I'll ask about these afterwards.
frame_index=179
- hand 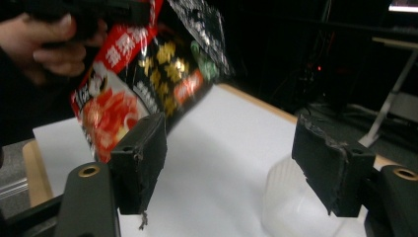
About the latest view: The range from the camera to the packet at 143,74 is 8.8 inches.
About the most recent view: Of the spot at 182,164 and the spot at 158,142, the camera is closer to the spot at 158,142.
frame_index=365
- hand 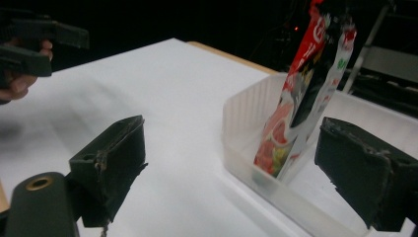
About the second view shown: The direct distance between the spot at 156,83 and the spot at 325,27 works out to 14.7 inches.
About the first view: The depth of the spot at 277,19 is 48.3 inches.
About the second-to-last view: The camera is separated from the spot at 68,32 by 8.5 inches.
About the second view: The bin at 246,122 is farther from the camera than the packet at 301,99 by 4.9 inches.
